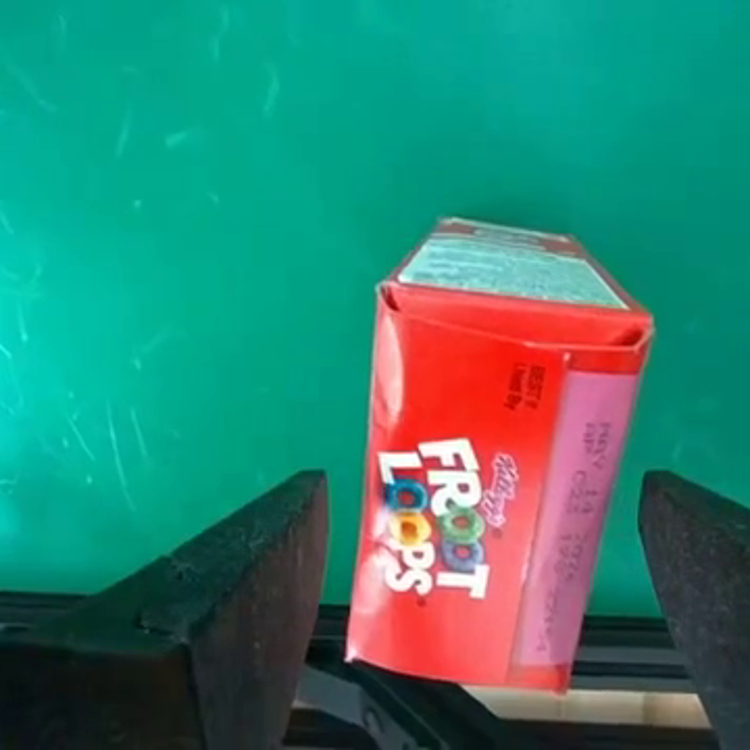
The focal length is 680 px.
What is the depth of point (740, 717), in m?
0.08
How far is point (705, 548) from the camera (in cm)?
8.4
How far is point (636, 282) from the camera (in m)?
0.22
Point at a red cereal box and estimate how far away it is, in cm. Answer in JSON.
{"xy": [513, 330], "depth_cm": 9.9}
